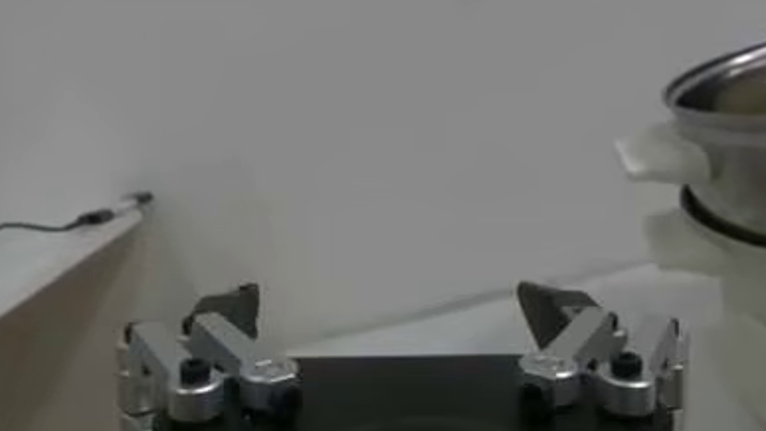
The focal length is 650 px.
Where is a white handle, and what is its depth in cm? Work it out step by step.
Location: (660, 157)
Edges: (618, 154), (703, 154)
Apparent size = 703 − 618 = 85 px
Real size ≈ 5.1 cm
Depth = focal length × real size ÷ apparent size = 650 × 5.1 ÷ 85 = 39.0 cm
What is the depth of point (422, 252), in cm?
71.9
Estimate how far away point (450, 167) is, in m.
0.70
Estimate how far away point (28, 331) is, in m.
0.80
